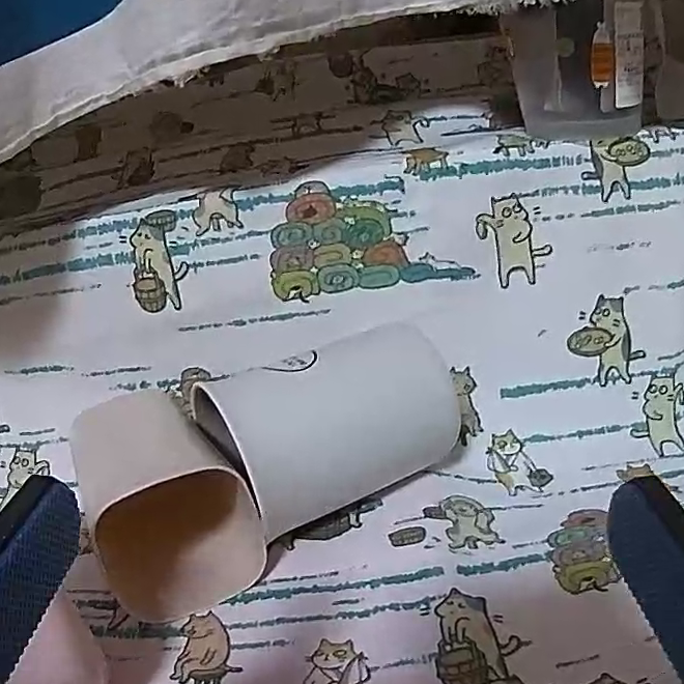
Prompt: When the wrist drifts left in the image from above the white cup located at 332,426, is it going toward or away from the beige cup located at 170,514?
Response: Toward.

Prompt: Which way should the beige cup located at 170,514 slide to get farther from the centre of the photo, right or left?
Response: Left.

